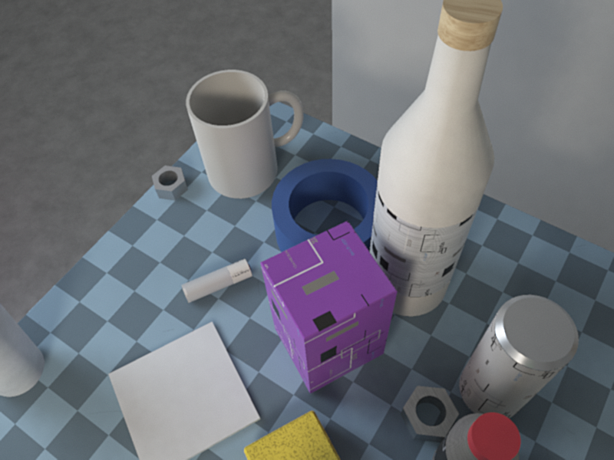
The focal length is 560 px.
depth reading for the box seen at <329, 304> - 39.0 cm.
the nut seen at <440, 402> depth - 45.9 cm.
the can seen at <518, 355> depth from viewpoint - 35.7 cm.
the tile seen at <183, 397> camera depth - 48.1 cm.
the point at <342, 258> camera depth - 40.9 cm.
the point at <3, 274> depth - 160.4 cm.
